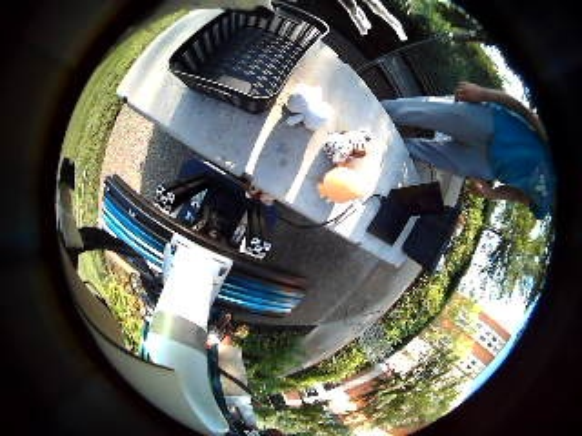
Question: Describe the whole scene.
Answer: This is a sunny outdoor scene seen through a round fisheye lens, with part of a gripper in the lower left. A dark basket and a few soft-looking items sit on a pale paved surface, and a person in a blue top stands on the right. Grass, greenery and a building are visible around the edges.

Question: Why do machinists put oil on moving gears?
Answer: Oil reduces friction and wear, so the gears run smoothly and last longer.

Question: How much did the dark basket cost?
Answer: Can't tell from the photo

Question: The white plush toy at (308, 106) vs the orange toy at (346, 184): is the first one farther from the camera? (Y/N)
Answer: N

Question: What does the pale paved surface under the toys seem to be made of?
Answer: Concrete or stone

